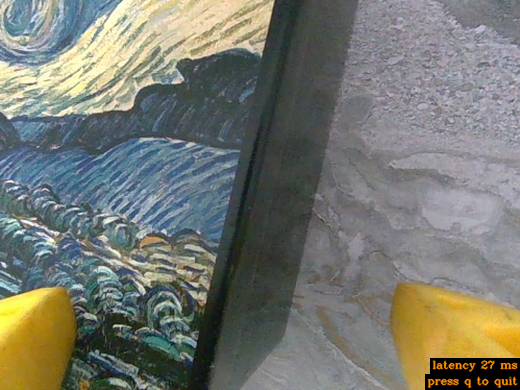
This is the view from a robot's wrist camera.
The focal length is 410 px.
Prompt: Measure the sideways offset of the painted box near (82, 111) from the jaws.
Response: Left: 0.036 m

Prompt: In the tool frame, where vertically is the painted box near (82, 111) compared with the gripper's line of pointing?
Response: Up: 0.039 m

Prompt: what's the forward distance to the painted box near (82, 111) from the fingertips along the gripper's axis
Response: 0.024 m

